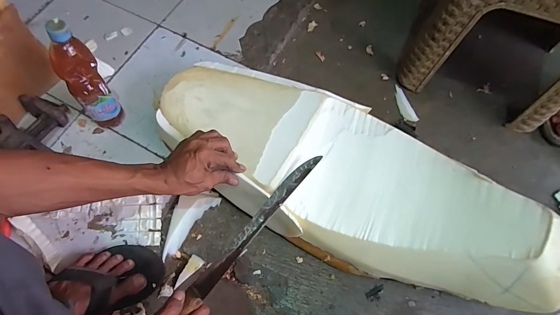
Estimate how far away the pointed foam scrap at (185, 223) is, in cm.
61.3
